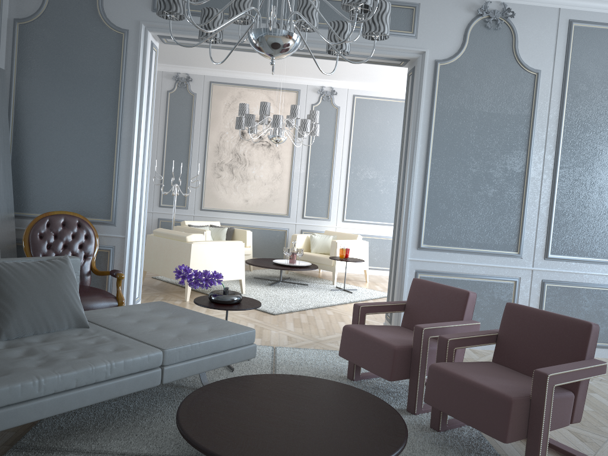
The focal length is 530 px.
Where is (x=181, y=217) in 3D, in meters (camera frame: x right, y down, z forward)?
(-1.76, -0.03, 7.56)

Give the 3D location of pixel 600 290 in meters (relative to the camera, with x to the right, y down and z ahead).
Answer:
(2.33, 0.56, 4.13)

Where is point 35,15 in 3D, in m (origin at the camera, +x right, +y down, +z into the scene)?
(-1.94, -1.47, 3.81)

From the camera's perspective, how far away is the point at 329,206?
7.64 metres

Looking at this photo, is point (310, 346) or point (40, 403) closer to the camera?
point (40, 403)

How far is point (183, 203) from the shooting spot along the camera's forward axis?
7545mm

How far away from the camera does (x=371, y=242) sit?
25.3ft

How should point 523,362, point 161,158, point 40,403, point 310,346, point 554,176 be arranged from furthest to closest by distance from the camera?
1. point 161,158
2. point 554,176
3. point 310,346
4. point 523,362
5. point 40,403

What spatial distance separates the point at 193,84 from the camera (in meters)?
7.47

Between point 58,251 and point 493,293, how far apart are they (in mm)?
3208

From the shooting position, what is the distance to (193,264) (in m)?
4.98

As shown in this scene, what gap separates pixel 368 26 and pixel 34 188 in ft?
9.40

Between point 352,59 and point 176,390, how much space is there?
9.18 feet

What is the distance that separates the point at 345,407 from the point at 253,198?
18.5 feet

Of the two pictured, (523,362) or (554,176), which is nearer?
(523,362)

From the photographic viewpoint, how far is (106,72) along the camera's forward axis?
152 inches

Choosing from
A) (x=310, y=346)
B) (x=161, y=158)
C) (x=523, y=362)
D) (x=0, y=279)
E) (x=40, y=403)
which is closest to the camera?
(x=40, y=403)

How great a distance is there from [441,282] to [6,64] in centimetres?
361

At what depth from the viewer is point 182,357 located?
2.36 meters

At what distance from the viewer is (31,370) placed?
1899mm

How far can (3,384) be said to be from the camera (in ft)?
5.79

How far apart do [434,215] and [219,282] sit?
5.85 ft
